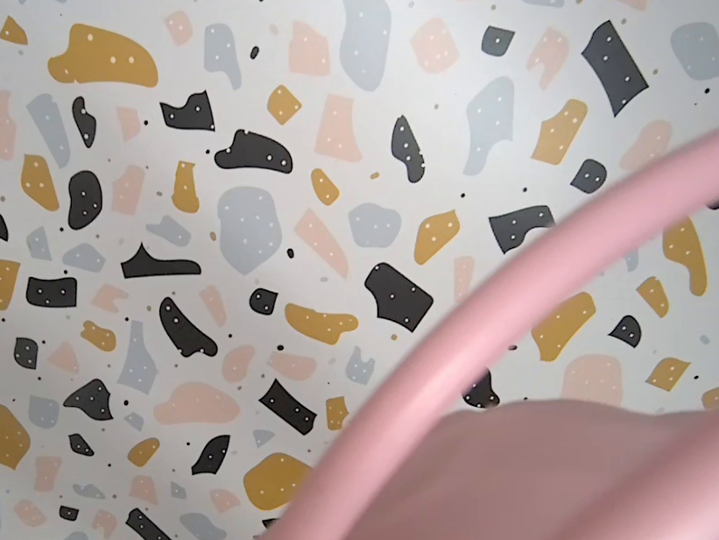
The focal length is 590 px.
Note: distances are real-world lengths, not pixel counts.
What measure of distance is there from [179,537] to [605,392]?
0.391 metres

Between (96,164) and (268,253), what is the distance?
0.145 metres

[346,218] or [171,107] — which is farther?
[346,218]

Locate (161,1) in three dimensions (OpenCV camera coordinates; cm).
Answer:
(-13.7, -16.8, 41.1)

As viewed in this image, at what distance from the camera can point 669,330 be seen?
1.755 ft

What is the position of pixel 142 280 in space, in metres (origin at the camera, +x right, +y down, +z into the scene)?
(-0.175, 0.007, 0.455)

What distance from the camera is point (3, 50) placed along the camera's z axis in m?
0.398

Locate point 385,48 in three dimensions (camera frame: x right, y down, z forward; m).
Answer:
(0.010, -0.136, 0.446)

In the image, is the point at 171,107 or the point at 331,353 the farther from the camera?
the point at 331,353

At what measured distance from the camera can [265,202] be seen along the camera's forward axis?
457mm

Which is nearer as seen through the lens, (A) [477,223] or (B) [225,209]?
(B) [225,209]

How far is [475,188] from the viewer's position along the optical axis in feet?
1.580

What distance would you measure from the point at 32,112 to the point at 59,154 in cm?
3.2

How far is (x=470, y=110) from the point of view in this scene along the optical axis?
46.7 centimetres

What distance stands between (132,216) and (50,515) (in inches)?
11.43

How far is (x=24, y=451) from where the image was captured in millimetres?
474

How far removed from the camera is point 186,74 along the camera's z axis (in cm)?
42.5

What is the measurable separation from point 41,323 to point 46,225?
0.260 ft

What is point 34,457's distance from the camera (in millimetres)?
477

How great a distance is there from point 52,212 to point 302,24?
222mm

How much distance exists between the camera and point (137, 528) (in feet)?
1.673
